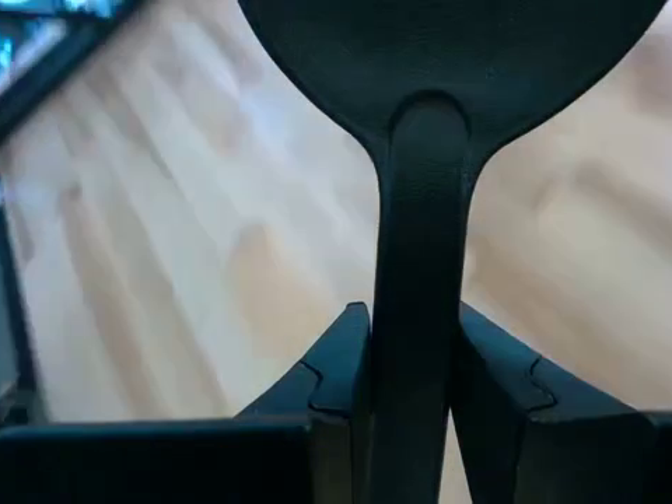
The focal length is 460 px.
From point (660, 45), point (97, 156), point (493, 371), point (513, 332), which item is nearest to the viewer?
point (493, 371)

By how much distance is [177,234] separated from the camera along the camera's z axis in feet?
1.276

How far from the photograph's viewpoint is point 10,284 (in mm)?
472

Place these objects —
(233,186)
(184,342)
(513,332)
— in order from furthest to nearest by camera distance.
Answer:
(233,186), (184,342), (513,332)

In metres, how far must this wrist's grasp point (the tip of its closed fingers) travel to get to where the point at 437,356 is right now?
0.024

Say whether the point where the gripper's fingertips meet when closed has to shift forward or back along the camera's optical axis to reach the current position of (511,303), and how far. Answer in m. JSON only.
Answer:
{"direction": "forward", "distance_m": 0.133}

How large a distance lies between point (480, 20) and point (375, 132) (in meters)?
0.028

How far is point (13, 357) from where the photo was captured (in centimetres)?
41.8

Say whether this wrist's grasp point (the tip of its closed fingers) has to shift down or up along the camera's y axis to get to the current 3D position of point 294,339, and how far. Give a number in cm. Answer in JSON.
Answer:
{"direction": "down", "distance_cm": 3.8}

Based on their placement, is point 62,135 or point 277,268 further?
point 62,135

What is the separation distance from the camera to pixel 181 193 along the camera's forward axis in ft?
1.341

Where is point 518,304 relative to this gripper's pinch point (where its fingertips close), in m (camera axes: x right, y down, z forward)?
(0.079, 0.011, 0.131)

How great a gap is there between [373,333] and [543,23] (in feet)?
0.217

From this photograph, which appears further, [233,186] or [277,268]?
[233,186]

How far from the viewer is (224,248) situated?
35.7cm

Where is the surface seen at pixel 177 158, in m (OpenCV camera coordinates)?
(-0.145, -0.086, 0.431)

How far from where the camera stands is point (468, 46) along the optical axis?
82 millimetres

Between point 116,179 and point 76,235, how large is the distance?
0.065m

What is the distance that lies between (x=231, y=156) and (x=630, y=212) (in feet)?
0.996

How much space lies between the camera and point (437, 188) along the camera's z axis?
0.082 metres

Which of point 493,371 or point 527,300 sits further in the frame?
point 527,300

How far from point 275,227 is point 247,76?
0.179 m

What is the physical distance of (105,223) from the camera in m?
0.442

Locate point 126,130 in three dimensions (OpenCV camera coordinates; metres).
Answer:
(-0.218, -0.127, 0.493)

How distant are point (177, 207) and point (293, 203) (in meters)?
0.120

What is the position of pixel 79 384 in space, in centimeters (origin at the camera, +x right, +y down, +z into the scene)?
(-19.9, 10.3, 36.9)

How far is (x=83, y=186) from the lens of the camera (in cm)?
48.6
